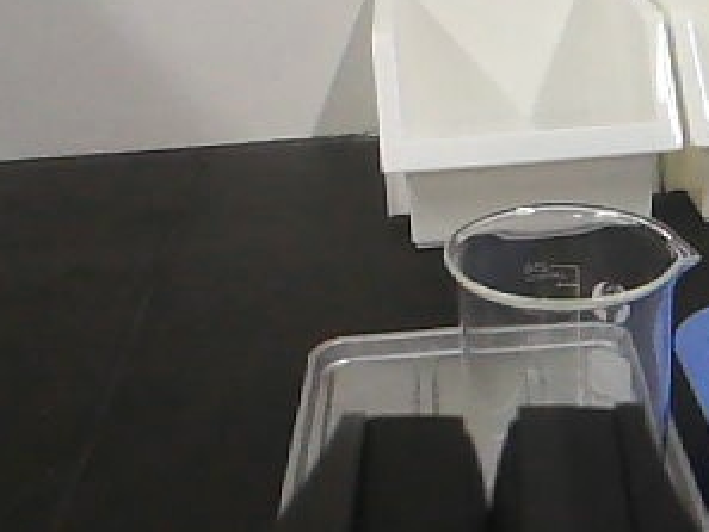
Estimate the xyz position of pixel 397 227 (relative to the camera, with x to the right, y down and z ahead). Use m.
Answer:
(0.024, -0.021, 0.667)

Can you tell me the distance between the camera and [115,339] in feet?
1.891

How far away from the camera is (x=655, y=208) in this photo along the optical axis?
645 millimetres

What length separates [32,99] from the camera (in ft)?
2.725

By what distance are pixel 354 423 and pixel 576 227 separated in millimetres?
292

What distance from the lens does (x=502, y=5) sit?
78.3 cm

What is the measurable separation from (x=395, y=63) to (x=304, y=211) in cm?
13.0

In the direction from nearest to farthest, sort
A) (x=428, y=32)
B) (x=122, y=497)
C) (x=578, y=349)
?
(x=578, y=349)
(x=122, y=497)
(x=428, y=32)

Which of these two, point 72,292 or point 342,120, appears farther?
point 342,120

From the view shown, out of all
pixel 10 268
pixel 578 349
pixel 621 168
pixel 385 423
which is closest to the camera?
pixel 385 423

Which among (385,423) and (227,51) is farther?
(227,51)

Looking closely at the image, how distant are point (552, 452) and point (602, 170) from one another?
51.8 cm

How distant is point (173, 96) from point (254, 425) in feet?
1.281

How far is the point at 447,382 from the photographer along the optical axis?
19.72 inches

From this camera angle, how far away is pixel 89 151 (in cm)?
84.5

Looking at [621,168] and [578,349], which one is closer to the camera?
[578,349]

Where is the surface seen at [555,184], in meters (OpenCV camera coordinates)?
(0.105, -0.042, 0.611)

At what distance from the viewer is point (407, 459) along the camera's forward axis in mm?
108

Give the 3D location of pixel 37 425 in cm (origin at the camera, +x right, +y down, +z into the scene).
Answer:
(-13.0, 6.6, 51.2)

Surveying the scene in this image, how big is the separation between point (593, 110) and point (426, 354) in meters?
0.259

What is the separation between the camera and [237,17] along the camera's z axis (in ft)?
2.633

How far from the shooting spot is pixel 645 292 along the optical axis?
34.4 centimetres

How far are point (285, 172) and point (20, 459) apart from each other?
1.048 ft
